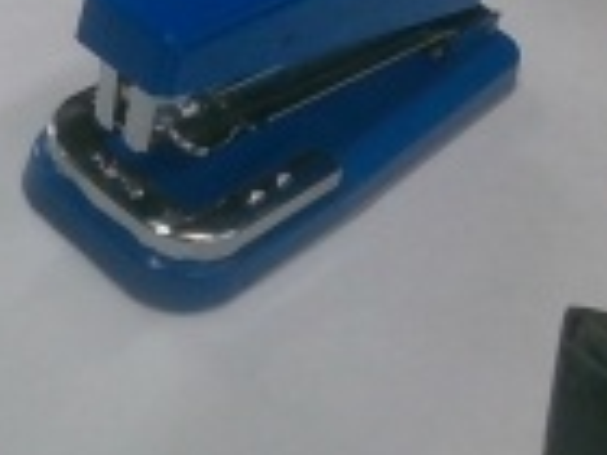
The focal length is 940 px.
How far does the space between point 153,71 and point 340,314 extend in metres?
0.07

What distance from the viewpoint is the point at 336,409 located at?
18.3 cm

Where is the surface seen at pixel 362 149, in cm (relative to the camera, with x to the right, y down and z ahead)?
(1.2, -1.7, 22.2)

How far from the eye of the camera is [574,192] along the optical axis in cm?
24.5

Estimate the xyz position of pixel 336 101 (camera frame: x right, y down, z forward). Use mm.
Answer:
(6, -28, 220)

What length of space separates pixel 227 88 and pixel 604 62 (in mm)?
140

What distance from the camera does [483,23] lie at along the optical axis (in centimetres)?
25.4

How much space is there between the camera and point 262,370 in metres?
0.19

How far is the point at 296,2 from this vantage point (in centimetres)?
18.6

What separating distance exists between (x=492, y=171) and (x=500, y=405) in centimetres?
7.2

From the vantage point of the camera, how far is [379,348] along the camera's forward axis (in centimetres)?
19.6

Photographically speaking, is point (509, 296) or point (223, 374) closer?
point (223, 374)

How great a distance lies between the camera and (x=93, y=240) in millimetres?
191

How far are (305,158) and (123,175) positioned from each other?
0.04m

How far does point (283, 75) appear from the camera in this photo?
208mm

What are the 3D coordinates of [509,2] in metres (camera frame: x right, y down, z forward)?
(0.060, -0.067, 0.304)

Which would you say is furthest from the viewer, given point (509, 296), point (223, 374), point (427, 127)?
point (427, 127)

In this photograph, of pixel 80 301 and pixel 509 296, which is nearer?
pixel 80 301

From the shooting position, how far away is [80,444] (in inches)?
6.48

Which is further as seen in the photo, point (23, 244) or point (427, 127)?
point (427, 127)

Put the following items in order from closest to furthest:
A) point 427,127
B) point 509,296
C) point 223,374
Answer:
1. point 223,374
2. point 509,296
3. point 427,127

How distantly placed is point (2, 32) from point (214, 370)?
12.0cm

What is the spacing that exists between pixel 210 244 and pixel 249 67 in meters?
0.04
